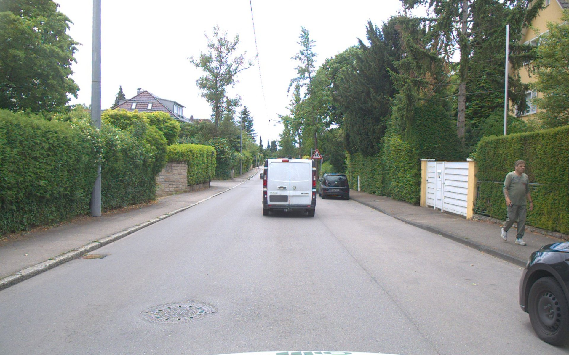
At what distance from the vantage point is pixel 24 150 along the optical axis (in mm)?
9889

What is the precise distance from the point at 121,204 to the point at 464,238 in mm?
11692

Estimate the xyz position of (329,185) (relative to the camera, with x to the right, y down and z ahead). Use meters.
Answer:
(2.35, 0.58, 27.92)

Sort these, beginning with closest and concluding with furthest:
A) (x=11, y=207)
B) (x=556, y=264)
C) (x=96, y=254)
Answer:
(x=556, y=264), (x=96, y=254), (x=11, y=207)

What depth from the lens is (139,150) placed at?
17.6 metres

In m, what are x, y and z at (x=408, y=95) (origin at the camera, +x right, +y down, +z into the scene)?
(5.12, -3.25, 20.59)

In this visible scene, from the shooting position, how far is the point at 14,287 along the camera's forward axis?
6.58 meters

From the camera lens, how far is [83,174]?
513 inches

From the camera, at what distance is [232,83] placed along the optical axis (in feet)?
190

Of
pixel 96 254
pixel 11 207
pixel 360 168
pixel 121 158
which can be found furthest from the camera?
pixel 360 168

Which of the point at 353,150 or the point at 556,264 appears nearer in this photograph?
the point at 556,264

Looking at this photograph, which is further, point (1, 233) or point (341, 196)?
point (341, 196)

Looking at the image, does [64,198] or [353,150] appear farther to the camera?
[353,150]

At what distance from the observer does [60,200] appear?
12191 mm

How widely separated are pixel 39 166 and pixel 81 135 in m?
2.05

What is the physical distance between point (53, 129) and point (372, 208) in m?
13.4

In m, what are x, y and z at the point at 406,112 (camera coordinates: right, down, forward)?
(5.20, -2.63, 21.15)

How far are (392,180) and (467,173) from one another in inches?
355

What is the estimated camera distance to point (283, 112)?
61.2m

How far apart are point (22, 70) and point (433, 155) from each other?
55.1 ft

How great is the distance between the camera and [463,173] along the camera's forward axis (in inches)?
669

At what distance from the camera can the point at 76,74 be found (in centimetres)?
1892

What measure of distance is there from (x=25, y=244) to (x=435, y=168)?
1545 cm
